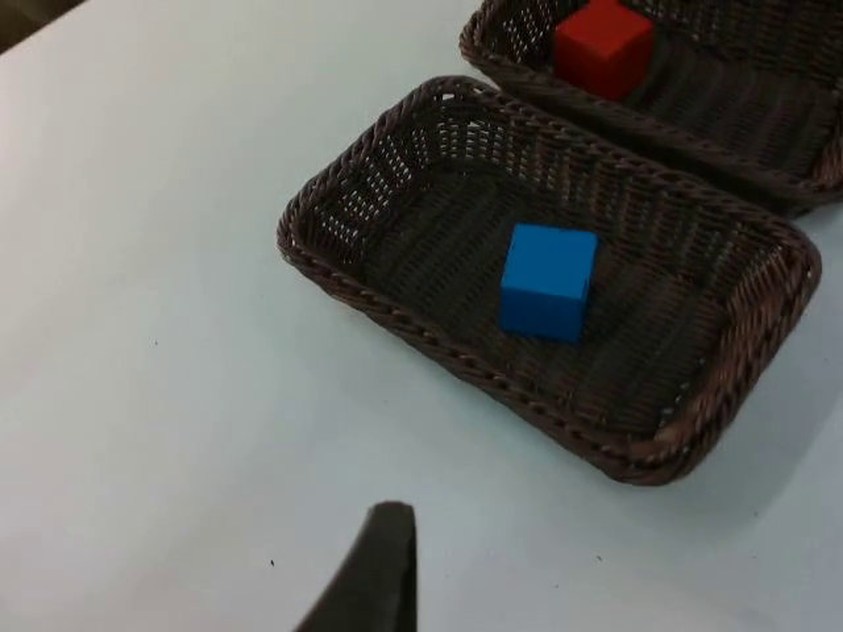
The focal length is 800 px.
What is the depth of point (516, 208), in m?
0.56
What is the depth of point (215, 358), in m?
0.54
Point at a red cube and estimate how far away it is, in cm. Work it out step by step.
Location: (603, 42)
Endpoints: (559, 26), (646, 66)
Size in pixels = √((646 − 559)² + (66 − 26)²) = 96 px
Real size ≈ 7.2 cm
Depth = focal length × real size / size in pixels = 800 × 7.2 / 96 = 60.0 cm
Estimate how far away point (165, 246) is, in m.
0.59
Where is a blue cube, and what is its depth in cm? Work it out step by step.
Location: (545, 279)
Endpoints: (536, 334), (556, 228)
Size in pixels = √((556 − 536)² + (334 − 228)²) = 108 px
Real size ≈ 6.6 cm
Depth = focal length × real size / size in pixels = 800 × 6.6 / 108 = 48.9 cm
